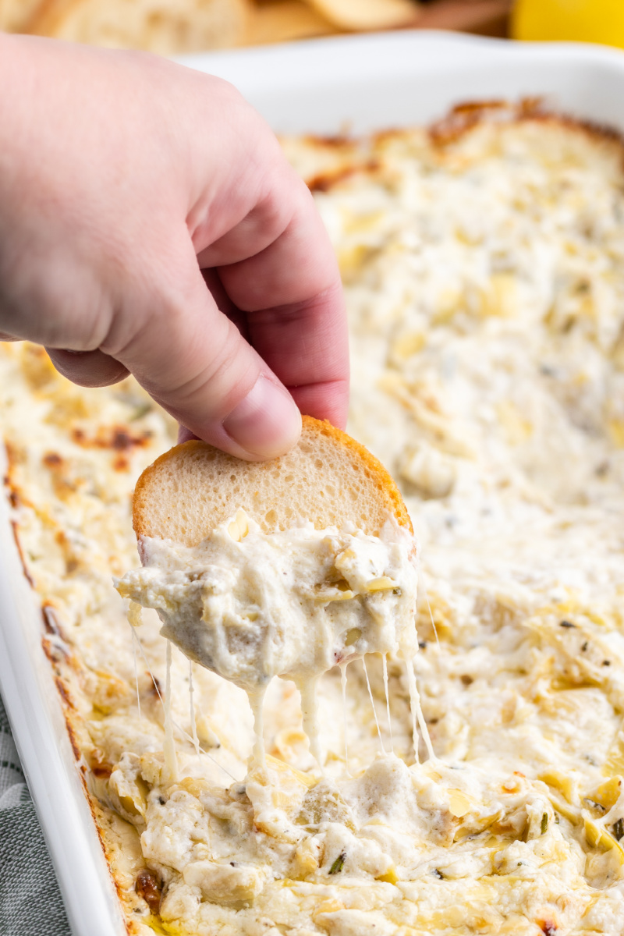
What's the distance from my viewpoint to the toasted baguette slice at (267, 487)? 27.7 cm
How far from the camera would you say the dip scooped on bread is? 25.9 cm
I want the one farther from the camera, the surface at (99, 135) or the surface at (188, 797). The surface at (188, 797)
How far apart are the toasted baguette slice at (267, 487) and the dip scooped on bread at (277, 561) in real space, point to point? 2.3 cm
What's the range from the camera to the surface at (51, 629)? 29.9 cm
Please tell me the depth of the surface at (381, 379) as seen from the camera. 37.6 cm
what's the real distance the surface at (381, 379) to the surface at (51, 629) 12.5 cm
